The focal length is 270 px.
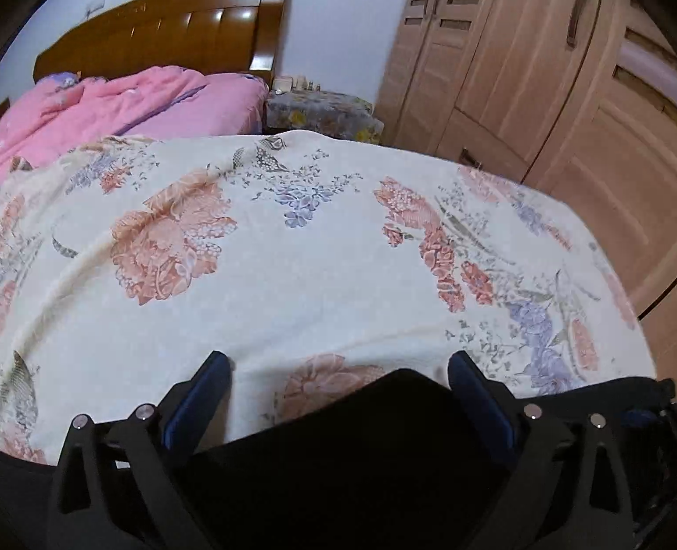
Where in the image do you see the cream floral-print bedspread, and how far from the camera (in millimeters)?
(297, 277), 146 millimeters

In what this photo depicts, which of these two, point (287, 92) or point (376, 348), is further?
point (287, 92)

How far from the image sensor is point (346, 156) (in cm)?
24.2

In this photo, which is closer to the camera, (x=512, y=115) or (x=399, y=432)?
(x=399, y=432)

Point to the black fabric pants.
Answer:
(341, 452)

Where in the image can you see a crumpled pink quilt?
(121,101)

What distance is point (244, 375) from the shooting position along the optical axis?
107mm

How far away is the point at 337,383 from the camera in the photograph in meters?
0.113

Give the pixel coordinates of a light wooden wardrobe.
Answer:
(538, 80)

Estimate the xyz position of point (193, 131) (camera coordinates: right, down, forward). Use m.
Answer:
(-0.345, -0.343, 0.513)

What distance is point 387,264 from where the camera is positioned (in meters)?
0.164

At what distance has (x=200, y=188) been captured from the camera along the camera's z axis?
6.81 inches

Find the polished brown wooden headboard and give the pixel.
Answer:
(165, 39)

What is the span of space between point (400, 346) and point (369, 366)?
0.020 metres

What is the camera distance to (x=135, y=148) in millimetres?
209

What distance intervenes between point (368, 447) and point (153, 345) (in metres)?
0.107

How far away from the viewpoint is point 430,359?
0.421 ft

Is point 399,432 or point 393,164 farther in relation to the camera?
point 393,164

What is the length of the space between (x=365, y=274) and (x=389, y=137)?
1.286 meters

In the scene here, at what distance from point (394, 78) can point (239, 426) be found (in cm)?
150.9

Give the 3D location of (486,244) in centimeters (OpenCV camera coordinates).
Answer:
(12.3, -2.6, 20.2)

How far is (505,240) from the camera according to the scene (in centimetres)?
21.4
